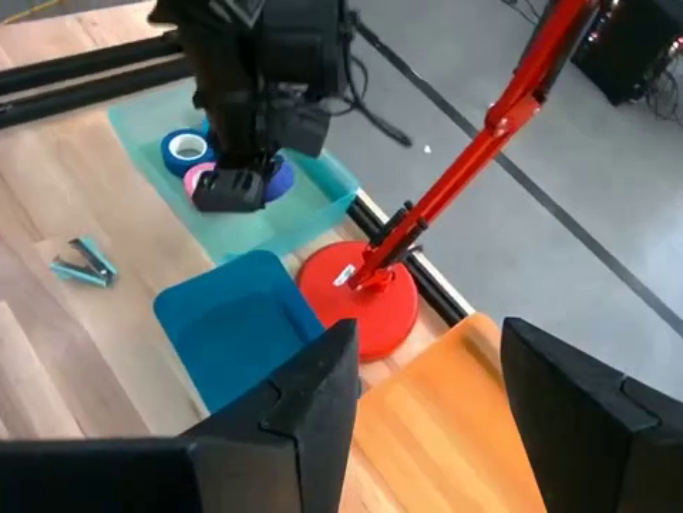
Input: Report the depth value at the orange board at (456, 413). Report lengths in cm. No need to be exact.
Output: Maybe 49 cm.
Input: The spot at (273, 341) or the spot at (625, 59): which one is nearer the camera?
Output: The nearer one is the spot at (273, 341).
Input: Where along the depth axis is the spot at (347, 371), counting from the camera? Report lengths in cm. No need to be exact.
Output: 9 cm, roughly.
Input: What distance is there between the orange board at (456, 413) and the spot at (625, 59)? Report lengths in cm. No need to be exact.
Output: 249 cm
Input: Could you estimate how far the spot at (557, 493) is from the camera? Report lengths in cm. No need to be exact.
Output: I'd estimate 8 cm.
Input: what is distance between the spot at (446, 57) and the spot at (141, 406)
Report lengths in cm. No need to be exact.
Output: I'd say 234 cm.
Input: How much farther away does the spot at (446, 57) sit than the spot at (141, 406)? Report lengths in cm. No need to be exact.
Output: by 189 cm
